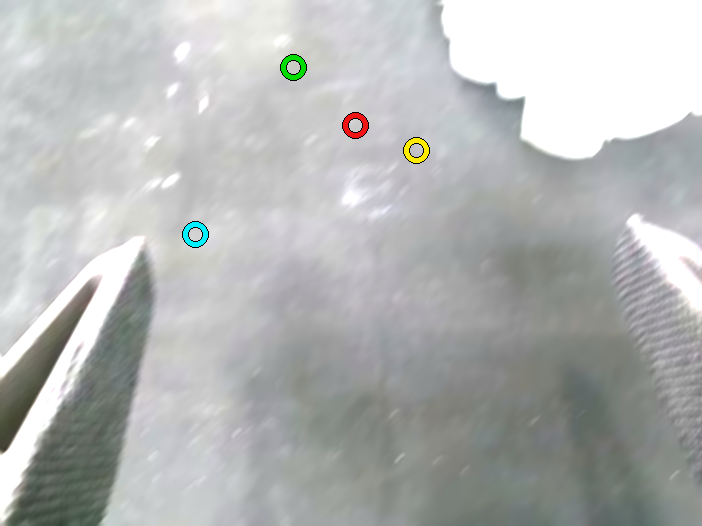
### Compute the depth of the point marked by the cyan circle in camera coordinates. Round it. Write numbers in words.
twenty-two centimetres

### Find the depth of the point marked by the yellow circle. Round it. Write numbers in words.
twenty-three centimetres

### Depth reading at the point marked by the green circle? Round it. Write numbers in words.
twenty-five centimetres

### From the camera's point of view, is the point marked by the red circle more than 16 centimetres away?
yes

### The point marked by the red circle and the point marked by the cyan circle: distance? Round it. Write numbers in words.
seven centimetres

